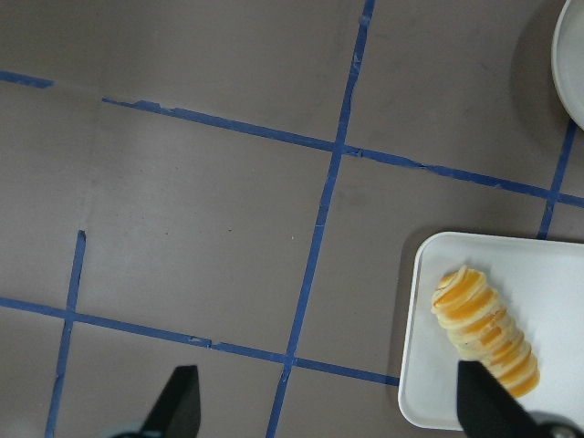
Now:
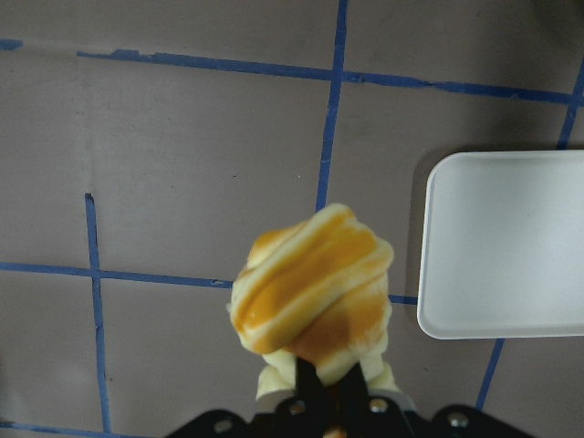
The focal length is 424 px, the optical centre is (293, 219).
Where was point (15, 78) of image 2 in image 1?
[38, 113]
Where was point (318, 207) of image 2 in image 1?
[307, 270]
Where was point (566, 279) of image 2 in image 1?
[549, 373]
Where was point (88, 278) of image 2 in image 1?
[61, 320]
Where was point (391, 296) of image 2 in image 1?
[373, 374]
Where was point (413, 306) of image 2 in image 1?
[395, 387]
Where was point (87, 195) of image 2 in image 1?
[80, 232]
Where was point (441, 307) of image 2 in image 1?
[423, 392]
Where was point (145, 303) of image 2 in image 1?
[115, 354]
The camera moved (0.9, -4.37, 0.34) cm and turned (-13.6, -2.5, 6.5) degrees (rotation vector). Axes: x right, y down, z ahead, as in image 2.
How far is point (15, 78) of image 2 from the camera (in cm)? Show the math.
In image 1: (38, 113)
Lens distortion: small
With the camera's turn undone = (38, 113) rotated by (13.6, 2.5, -6.5) degrees = (26, 34)
Disparity in y = 34 − 78 = -44 px
Pixels from centre = 34 − 219 = -185 px
Depth = (focal length × move down − pixels from centre × move ahead) ÷ disparity = (424 × (-4.37) − (-185) × 0.34) ÷ (-44) = (-1852.88 − (-62.9)) ÷ (-44) = -1789.98 ÷ (-44) = 40.7 cm
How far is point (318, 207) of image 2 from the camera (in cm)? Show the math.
In image 1: (307, 270)
Lens distortion: small
With the camera's turn undone = (307, 270) rotated by (13.6, 2.5, -6.5) degrees = (326, 166)
Disparity in y = 166 − 207 = -41 px
Pixels from centre = 166 − 219 = -53 px
Depth = (focal length × move down − pixels from centre × move ahead) ÷ disparity = (424 × (-4.37) − (-53) × 0.34) ÷ (-41) = (-1852.88 − (-18.02)) ÷ (-41) = -1834.86 ÷ (-41) = 44.8 cm
